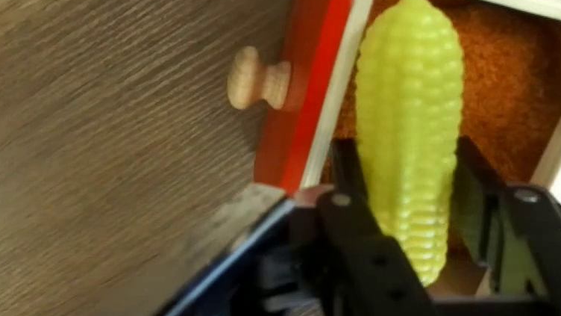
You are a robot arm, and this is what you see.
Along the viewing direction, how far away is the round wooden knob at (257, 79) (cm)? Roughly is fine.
23 centimeters
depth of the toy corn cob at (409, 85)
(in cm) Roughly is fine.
14 centimeters
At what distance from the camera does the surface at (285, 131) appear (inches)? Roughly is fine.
8 inches
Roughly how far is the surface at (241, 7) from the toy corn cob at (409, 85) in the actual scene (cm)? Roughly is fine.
12 centimeters
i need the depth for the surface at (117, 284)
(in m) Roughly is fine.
0.29 meters
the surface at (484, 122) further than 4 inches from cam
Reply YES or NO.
YES
